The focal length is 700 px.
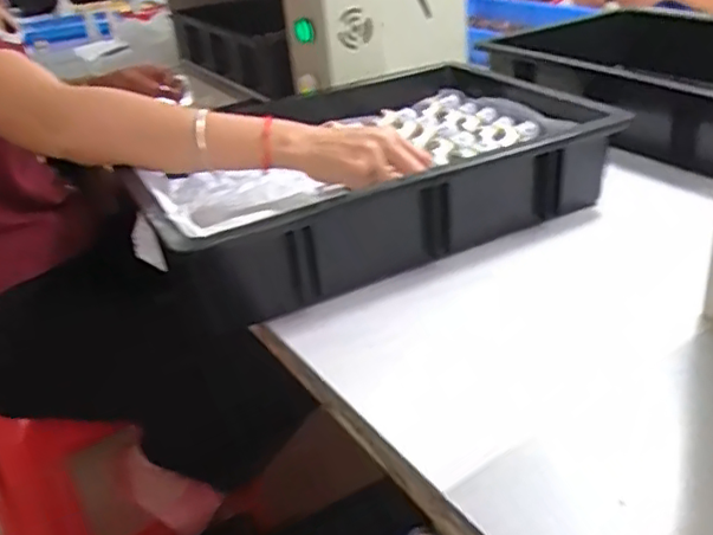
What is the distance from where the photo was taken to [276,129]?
64.6cm

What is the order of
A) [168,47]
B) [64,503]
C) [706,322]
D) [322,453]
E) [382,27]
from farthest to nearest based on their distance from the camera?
[168,47] → [64,503] → [322,453] → [382,27] → [706,322]

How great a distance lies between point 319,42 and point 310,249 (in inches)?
17.11

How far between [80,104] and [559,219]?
0.48 m

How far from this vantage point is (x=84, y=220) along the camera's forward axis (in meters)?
1.05

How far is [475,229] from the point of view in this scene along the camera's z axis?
2.065ft

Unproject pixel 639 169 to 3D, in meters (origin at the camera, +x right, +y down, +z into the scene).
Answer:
(0.297, -0.102, 0.720)

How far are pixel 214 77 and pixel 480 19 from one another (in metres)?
0.53

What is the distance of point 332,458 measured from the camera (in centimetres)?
104.3

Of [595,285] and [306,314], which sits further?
[595,285]

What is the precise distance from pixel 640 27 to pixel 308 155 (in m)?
0.63

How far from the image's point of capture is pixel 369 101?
0.82 m

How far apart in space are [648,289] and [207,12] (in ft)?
3.26

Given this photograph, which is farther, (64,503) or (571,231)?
(64,503)

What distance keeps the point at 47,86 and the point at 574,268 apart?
20.77 inches

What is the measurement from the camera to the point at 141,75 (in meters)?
1.08

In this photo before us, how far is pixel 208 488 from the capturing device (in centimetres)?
113.8

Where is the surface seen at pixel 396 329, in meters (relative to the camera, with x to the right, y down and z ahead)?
(0.033, 0.051, 0.575)

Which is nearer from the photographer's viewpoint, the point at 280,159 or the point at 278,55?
the point at 280,159

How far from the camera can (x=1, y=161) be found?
0.90 metres

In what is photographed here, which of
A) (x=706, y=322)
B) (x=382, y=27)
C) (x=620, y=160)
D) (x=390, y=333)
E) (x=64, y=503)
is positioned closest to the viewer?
(x=706, y=322)

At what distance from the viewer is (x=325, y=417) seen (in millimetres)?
1065

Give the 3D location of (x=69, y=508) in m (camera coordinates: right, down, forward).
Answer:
(-0.483, 0.405, 1.195)
